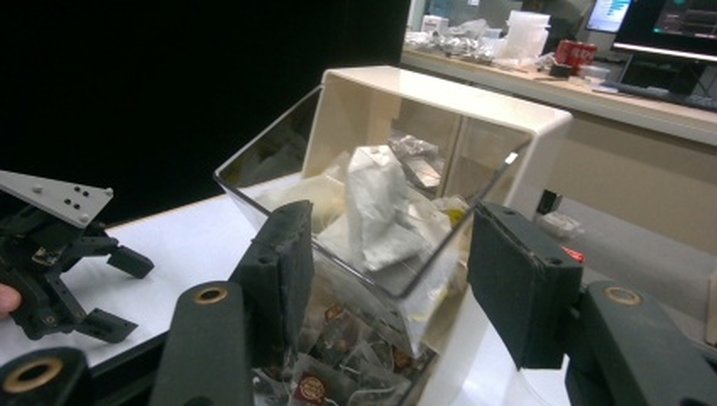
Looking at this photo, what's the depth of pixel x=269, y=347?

7.4 centimeters

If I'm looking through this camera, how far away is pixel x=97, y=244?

36.0 centimeters

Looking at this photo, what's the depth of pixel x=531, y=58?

169.5 centimeters

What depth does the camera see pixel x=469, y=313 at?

20.9 centimeters

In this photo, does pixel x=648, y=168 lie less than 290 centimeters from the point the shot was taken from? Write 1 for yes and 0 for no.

1

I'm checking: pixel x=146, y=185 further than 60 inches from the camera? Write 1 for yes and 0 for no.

0

